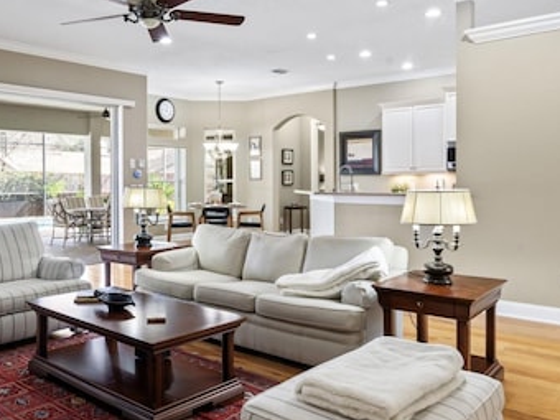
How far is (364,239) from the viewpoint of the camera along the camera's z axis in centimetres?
413

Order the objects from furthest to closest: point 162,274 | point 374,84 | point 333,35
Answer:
point 374,84 > point 333,35 > point 162,274

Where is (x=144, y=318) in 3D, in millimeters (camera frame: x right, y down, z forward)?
(-815, 643, 3116)

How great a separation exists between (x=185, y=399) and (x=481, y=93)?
385cm

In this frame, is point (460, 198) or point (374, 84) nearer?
point (460, 198)

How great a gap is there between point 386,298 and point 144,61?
5.28m

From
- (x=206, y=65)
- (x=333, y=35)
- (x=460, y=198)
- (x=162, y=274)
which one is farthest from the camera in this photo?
(x=206, y=65)

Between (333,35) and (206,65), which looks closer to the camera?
(333,35)

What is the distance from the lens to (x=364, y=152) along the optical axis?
9.19m

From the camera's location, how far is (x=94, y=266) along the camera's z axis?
7436 millimetres

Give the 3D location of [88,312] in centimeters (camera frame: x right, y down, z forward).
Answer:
(-120, 63, 323)

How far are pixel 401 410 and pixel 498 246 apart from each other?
3.57 metres

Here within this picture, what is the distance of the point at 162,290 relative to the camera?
4400 millimetres

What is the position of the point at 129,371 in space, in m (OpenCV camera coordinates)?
(-0.90, 0.95, 3.12)

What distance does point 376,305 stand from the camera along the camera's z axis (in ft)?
11.7

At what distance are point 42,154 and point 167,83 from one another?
3804mm

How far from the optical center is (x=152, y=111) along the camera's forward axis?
987 cm

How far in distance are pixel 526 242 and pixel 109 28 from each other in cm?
464

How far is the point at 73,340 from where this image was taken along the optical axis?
403cm

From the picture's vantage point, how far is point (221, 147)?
10.3 metres

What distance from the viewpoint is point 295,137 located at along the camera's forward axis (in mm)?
11833

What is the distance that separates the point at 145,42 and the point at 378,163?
4.56 meters
